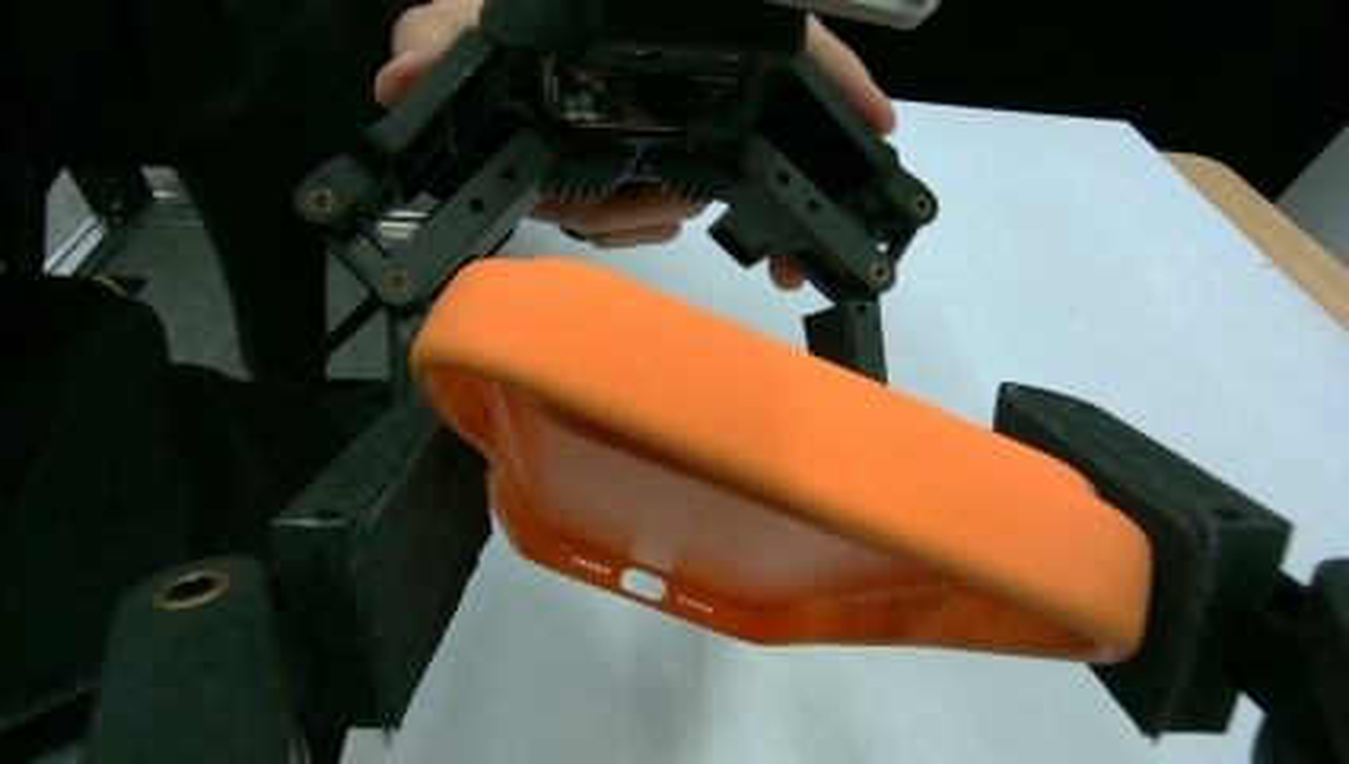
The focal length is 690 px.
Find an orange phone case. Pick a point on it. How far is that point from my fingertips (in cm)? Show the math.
Where the fingertips would meet: pixel (727, 421), depth ~ 11.2 cm
Orange phone case: pixel (596, 418), depth ~ 5.6 cm
Ahead = object depth - fingertip depth = 5.6 - 11.2 = -5.6 cm
Right of the fingertips ~ -1.5 cm
Down from the fingertips ~ -0.4 cm
Straight-line distance = sqrt(ahead**2 + right**2 + down**2) = sqrt((-5.6)**2 + (-1.5)**2 + (-0.4)**2) = 5.8 cm
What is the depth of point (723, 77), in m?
0.15
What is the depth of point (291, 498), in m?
0.34
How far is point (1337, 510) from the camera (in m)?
0.30
